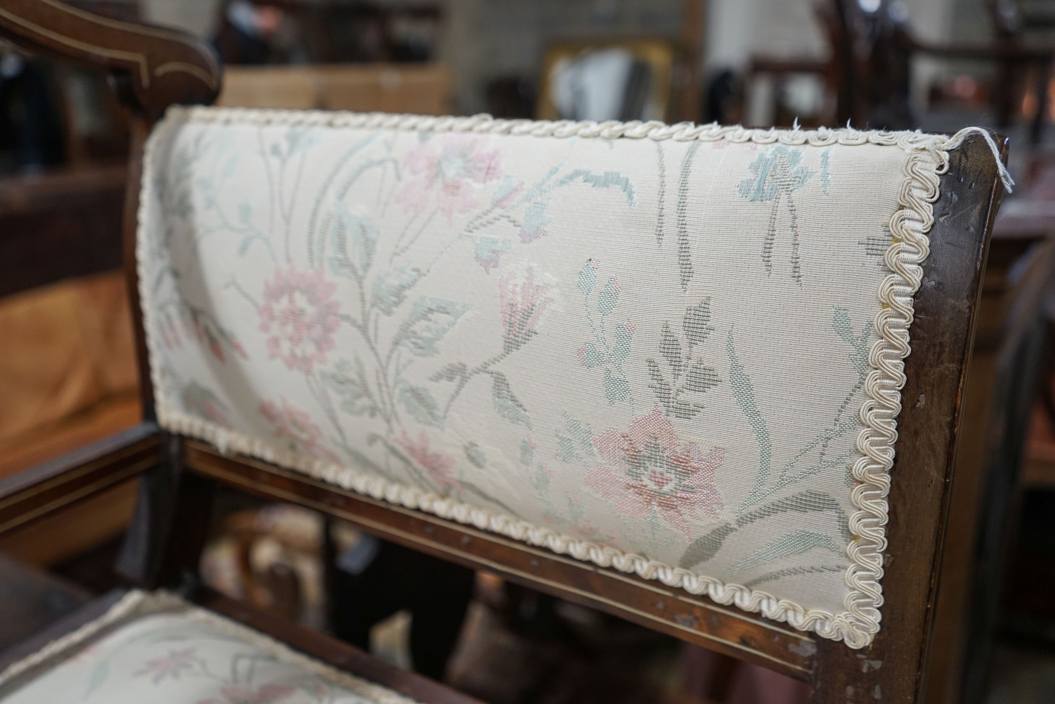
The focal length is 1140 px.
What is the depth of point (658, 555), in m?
0.61
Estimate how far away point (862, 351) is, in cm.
51.3
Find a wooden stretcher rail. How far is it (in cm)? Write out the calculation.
Pixel: (526, 567)
Opposite edges: (184, 451), (811, 657)
Size in the image = √((811 - 184)² + (657 - 451)²) = 660 px
Real size ≈ 38.0 cm
Depth = focal length × real size / size in the image = 1140 × 38.0 / 660 = 65.6 cm
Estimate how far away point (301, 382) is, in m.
0.70
